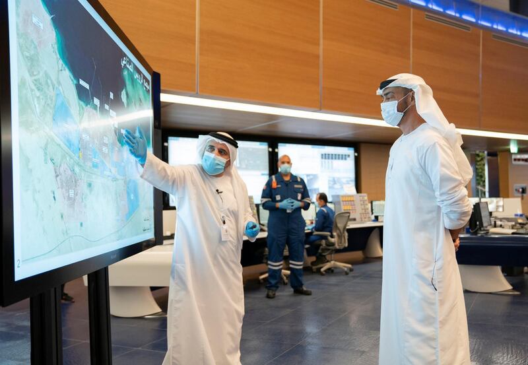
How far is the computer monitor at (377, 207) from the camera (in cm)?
850.8
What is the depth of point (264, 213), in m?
6.90
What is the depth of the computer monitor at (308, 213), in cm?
758.6
